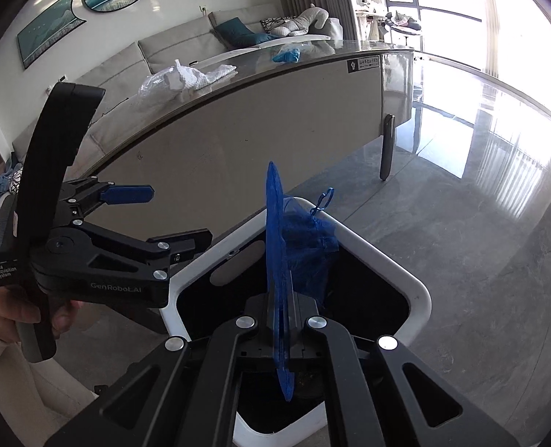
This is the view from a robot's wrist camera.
What distance is the spot at pixel x=318, y=95 from the camera at? [meters]
0.352 metres

How far from the spot at pixel x=375, y=191 is the spot at pixel x=126, y=334? [meters]
0.863 metres

Tell me how far into the scene the spot at pixel x=126, y=334 sits, measured from the camera. [meters]
0.488 metres

How far off is the spot at pixel x=375, y=191 from whoever took this picture? [meters]
0.629 metres

Given 0.2 metres, is the spot at pixel x=232, y=198 nearer the camera than that? Return a boolean.
false

